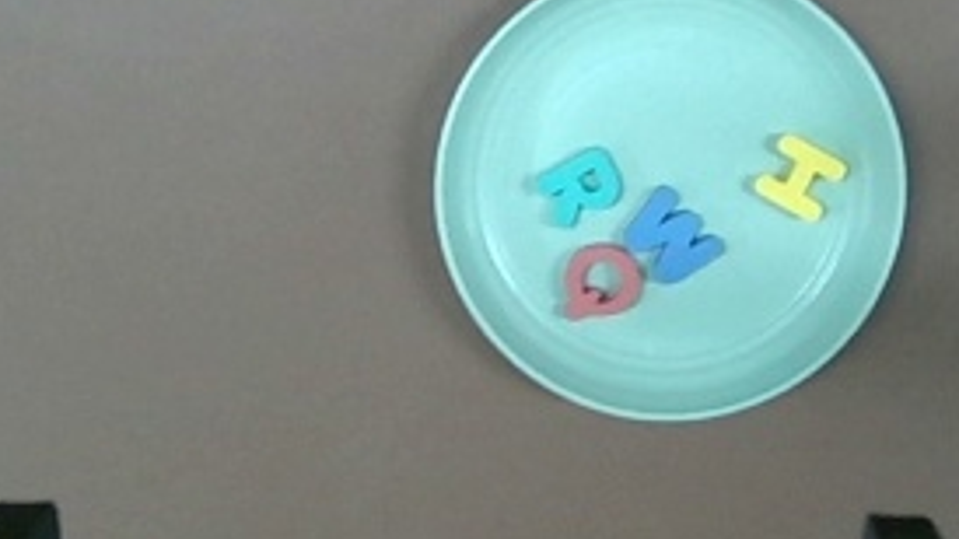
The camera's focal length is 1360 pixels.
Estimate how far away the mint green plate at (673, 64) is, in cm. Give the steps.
Real size ≈ 20.1 cm
Edges: (435, 189), (908, 189)
Size in pixels = 908 − 435 = 473 px
Depth = focal length × real size / size in pixels = 1360 × 20.1 / 473 = 57.8 cm
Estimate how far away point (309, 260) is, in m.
0.61
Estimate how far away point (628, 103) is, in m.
0.60
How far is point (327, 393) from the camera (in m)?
0.61
